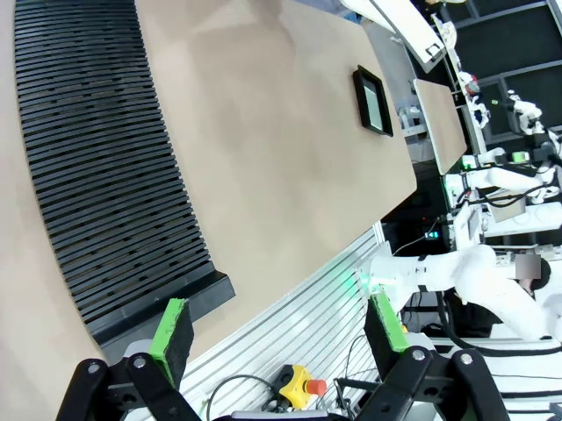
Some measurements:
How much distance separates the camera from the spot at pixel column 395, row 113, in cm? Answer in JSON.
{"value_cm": 96.5}
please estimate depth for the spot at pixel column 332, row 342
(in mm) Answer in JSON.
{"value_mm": 827}
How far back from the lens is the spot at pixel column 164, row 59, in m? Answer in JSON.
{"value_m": 0.405}
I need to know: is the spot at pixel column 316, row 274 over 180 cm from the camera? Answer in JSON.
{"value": false}
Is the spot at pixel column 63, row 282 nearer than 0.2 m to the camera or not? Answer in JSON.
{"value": false}
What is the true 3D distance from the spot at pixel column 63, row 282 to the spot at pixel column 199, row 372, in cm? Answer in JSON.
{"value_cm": 35.2}
